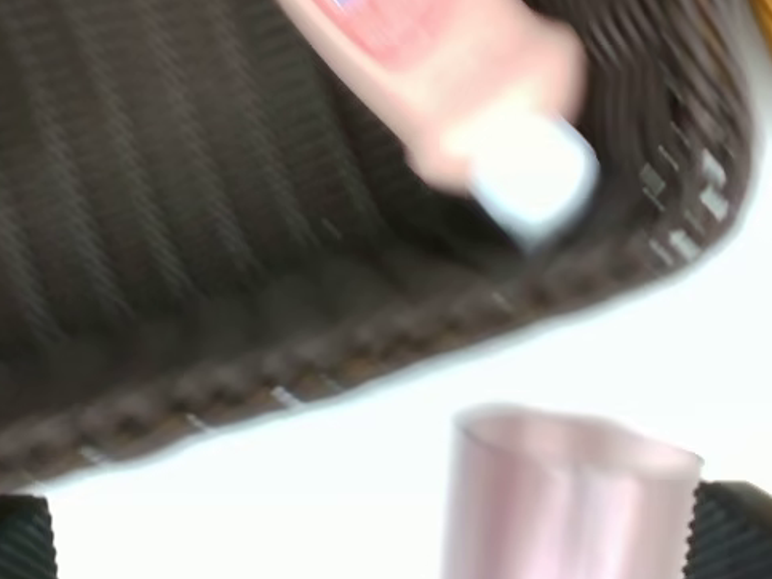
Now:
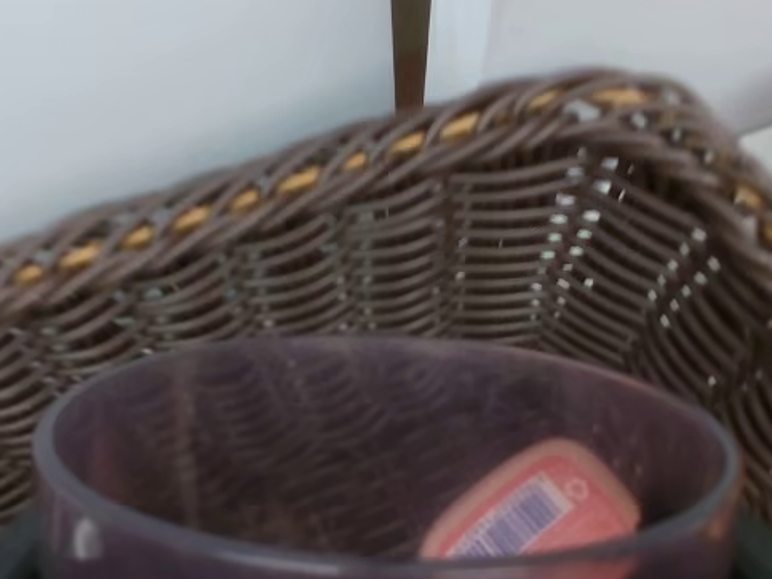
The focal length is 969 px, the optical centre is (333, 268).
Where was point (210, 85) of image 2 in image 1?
out of view
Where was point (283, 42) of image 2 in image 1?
out of view
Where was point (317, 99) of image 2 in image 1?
out of view
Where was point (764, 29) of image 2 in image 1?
out of view
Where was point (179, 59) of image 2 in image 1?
out of view
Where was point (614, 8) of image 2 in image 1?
out of view
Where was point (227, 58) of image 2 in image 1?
out of view
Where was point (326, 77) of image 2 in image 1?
out of view
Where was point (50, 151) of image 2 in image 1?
out of view
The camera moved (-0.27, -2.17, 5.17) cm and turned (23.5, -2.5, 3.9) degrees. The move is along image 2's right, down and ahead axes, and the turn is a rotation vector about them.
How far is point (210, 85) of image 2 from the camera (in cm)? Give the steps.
Match in image 1: out of view, so can't triangulate
Depth ≈ 27.8 cm
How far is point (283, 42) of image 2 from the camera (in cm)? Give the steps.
Match in image 1: out of view, so can't triangulate
Depth ≈ 27.9 cm
